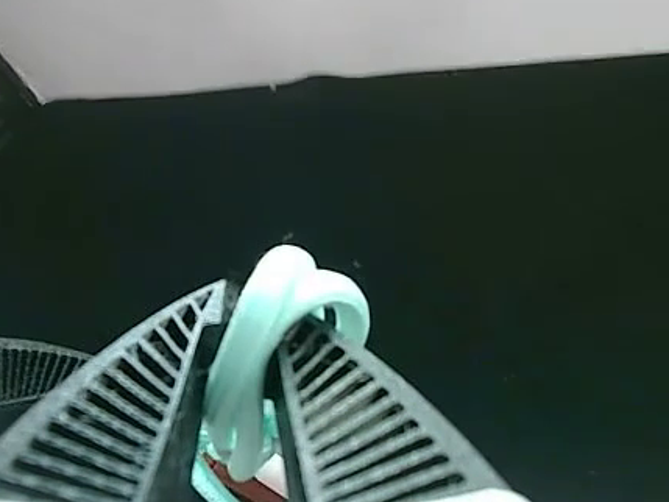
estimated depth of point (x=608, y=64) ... 56.1 centimeters
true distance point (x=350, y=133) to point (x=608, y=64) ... 21.1 centimeters
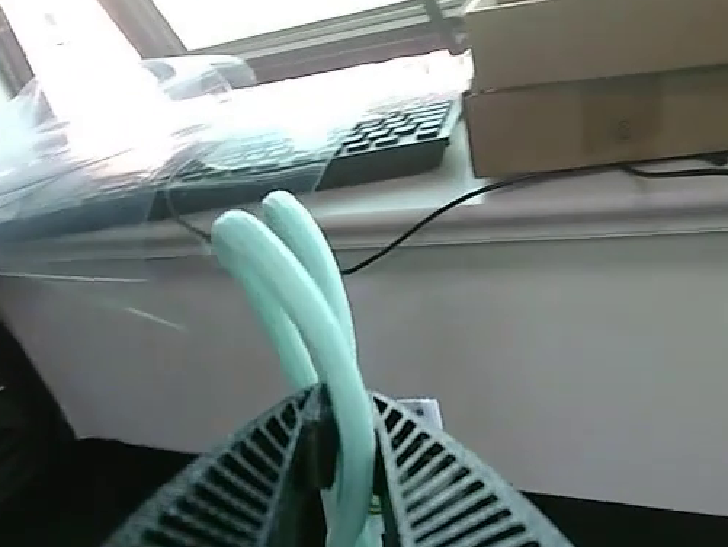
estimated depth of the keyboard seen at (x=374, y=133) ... 43.7 centimeters
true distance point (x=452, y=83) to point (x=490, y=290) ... 18.6 centimeters
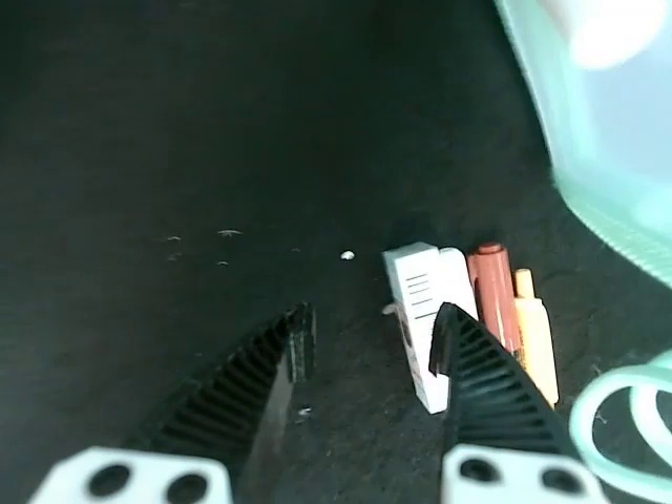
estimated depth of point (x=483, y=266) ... 19.7 centimeters
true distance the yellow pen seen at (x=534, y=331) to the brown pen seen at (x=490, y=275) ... 3.1 centimeters
